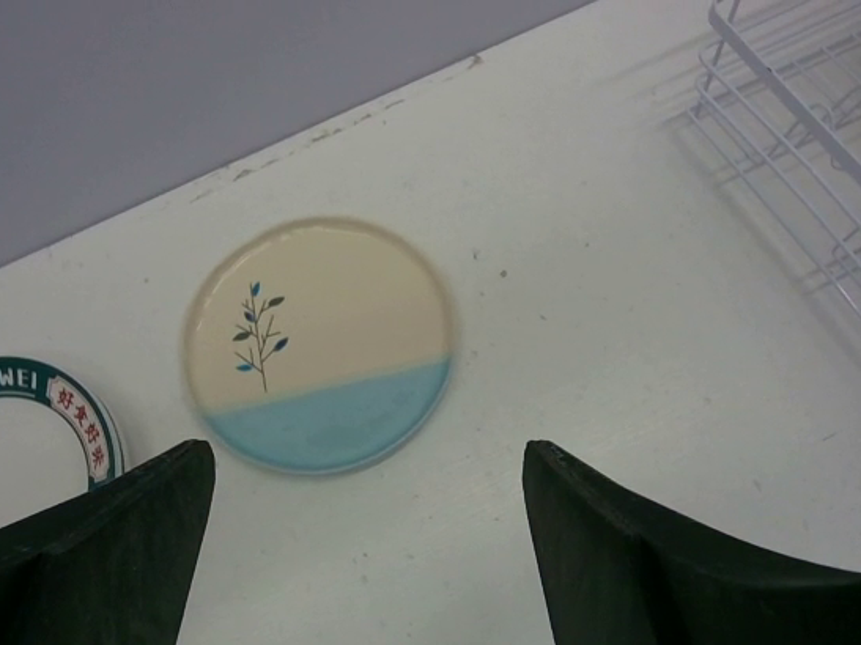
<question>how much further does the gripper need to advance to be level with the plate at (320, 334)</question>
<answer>24.5 cm</answer>
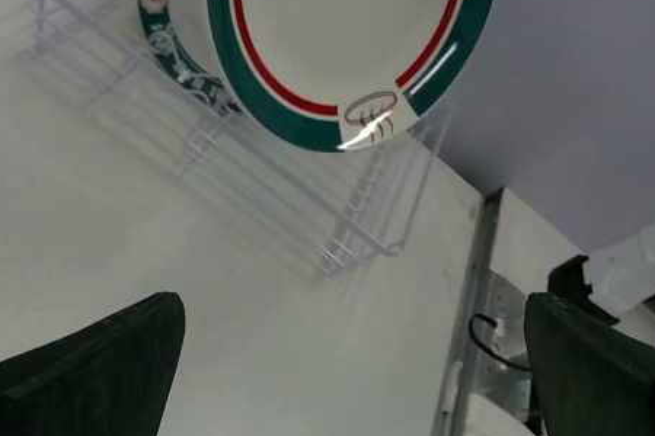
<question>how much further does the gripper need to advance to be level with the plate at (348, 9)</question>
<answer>23.3 cm</answer>
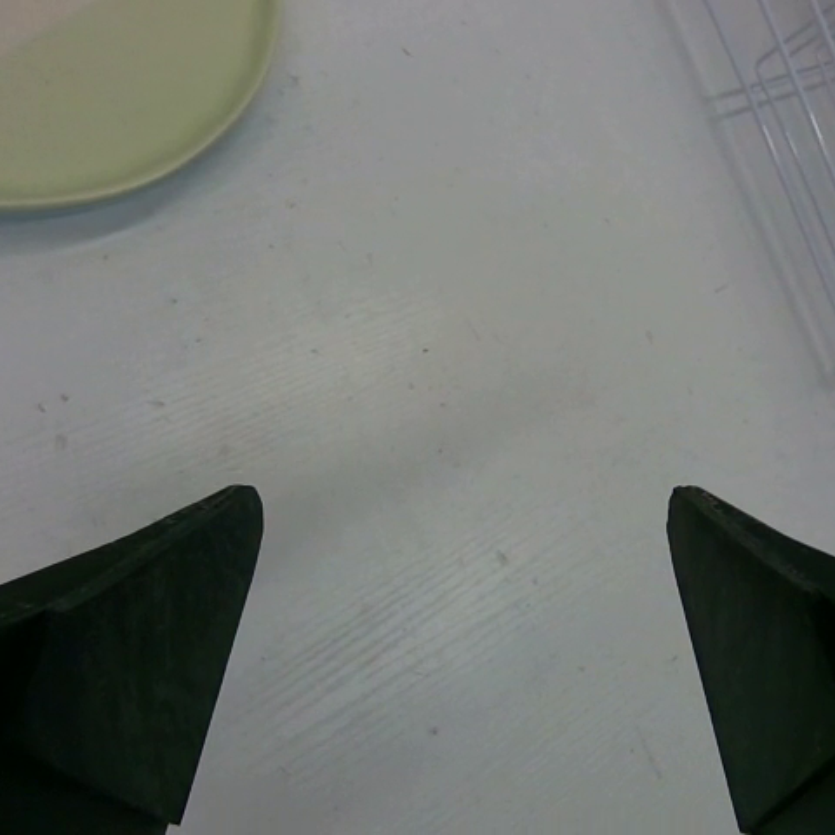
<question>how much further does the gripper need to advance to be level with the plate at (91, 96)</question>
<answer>17.6 cm</answer>
